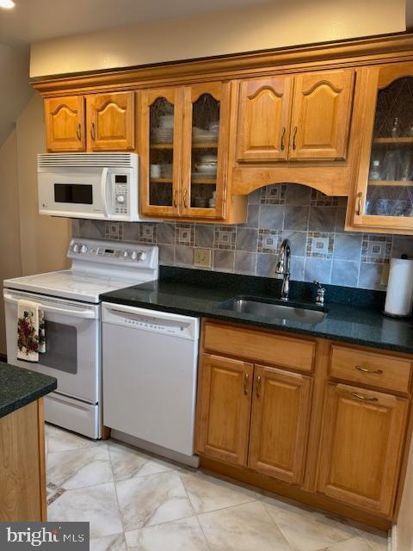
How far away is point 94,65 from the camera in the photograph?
2355 mm

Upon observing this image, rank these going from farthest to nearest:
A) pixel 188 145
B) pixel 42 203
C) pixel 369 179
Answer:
pixel 42 203 → pixel 188 145 → pixel 369 179

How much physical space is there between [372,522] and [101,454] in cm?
148

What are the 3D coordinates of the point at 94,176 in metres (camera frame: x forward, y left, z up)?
(2.43, 0.69, 0.61)

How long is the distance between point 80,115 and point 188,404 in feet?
6.16

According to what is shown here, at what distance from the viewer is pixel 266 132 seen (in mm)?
2008

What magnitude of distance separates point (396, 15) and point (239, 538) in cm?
236

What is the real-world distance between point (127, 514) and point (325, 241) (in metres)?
1.74

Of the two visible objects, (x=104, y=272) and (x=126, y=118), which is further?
(x=104, y=272)

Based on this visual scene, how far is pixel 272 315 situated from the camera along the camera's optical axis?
2326mm

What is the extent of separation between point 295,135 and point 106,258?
1530mm

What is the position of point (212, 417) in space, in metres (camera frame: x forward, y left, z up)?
(2.08, -0.03, -0.75)

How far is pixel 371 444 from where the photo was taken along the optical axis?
68.0 inches

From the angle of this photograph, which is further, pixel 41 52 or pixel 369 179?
pixel 41 52

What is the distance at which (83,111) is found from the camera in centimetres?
249

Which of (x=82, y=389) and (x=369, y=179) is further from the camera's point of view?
(x=82, y=389)

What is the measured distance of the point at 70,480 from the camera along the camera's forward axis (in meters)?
2.09

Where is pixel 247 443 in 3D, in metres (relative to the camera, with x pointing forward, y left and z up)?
(2.00, -0.21, -0.85)

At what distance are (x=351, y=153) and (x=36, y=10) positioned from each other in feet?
5.83

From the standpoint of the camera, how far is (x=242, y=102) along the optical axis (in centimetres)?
205

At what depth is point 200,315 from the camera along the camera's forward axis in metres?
1.99

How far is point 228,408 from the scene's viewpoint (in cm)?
203

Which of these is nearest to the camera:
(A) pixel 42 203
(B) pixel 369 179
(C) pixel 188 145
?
(B) pixel 369 179
